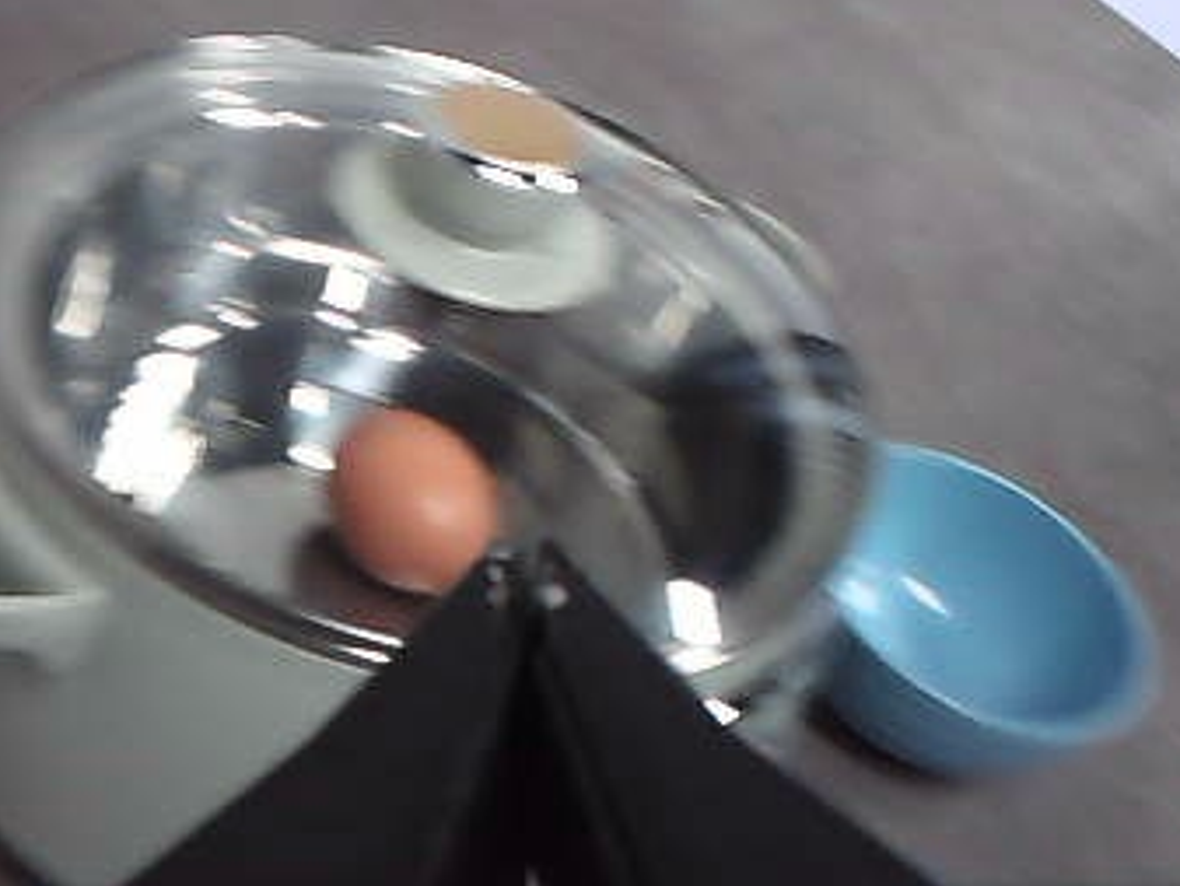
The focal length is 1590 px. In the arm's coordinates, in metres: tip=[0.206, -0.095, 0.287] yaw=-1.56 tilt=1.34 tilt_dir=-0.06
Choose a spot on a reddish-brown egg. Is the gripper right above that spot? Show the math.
Reddish-brown egg: pixel (418, 495)
Where the gripper would land: below the picture
Gap right in the picture: about 0.031 m
Gap up in the picture: about 0.237 m
Picture right, in the arm's axes = (cos(yaw), sin(yaw)) = (cos(-1.56), sin(-1.56)) = (0.011, -1.000)
Picture up, in the arm's axes = (-sin(yaw), cos(yaw)) = (1.000, 0.011)
Move = gap right * picture right + gap up * picture up = 0.031 * (0.011, -1.000) + 0.237 * (1.000, 0.011) = (0.237, -0.028) m
Target = tip + move = (0.206, -0.095) + (0.237, -0.028) = (0.443, -0.123) m
Distance to move = sqrt(0.237^2 + (-0.028)^2) = 0.239 m
Lined up (within 0.02 m)? 0.239 >= 0.02, so no
